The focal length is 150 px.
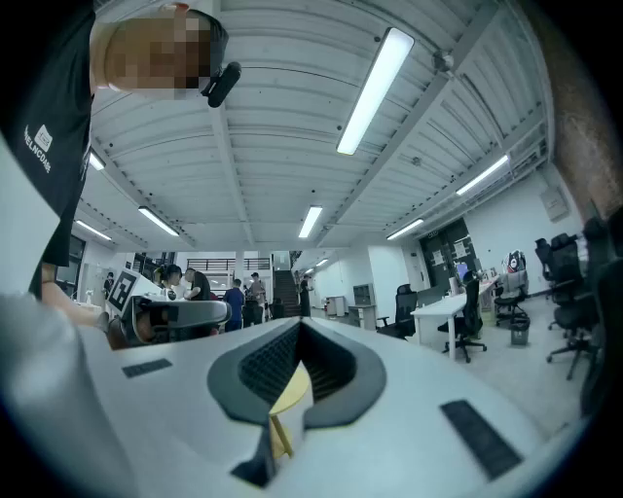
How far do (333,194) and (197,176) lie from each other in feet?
6.887

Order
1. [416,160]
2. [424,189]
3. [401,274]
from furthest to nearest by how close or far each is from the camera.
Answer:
[401,274] → [424,189] → [416,160]

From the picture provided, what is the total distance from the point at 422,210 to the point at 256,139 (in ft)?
11.377

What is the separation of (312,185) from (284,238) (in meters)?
2.040

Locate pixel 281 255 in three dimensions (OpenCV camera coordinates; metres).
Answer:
(-0.765, 0.242, 4.981)

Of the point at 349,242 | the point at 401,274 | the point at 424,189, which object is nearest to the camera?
the point at 424,189

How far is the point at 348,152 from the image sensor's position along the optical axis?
1.228 meters

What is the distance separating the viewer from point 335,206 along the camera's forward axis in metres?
2.723

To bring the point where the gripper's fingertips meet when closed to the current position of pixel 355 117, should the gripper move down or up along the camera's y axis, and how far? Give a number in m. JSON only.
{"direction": "up", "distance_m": 1.085}

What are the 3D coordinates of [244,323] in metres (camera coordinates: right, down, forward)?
(-1.282, 1.630, 2.855)

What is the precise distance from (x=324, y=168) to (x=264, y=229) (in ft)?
6.583

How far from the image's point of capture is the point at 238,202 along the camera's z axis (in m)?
2.064

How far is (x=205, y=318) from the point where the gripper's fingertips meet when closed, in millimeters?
130

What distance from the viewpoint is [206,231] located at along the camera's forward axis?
3081 mm

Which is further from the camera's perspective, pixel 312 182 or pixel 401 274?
pixel 401 274

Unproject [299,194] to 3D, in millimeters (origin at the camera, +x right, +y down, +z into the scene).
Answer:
(-78, -889, 2315)

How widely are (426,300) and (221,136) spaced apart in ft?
9.978

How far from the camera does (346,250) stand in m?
4.832

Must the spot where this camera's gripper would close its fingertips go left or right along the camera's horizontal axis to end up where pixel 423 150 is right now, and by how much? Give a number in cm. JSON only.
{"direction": "right", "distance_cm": 165.4}

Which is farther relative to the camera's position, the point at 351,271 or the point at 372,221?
the point at 351,271

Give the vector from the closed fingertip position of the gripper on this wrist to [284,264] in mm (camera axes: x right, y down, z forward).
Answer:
(-665, 495, 4920)

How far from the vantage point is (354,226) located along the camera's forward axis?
340.9 centimetres

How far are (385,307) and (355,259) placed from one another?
1.629m

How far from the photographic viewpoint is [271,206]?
256.1 cm

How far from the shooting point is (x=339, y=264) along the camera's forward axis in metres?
5.091

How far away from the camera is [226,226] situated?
3.004m

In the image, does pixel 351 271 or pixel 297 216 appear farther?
pixel 351 271
